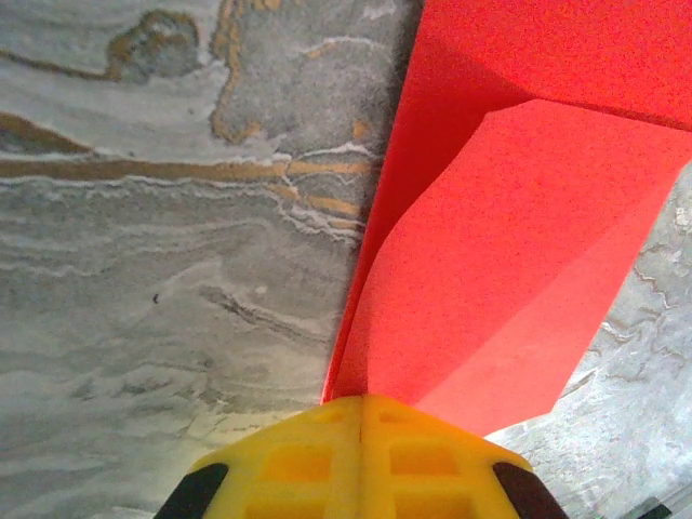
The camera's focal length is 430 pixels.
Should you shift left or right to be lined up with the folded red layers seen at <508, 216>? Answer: right
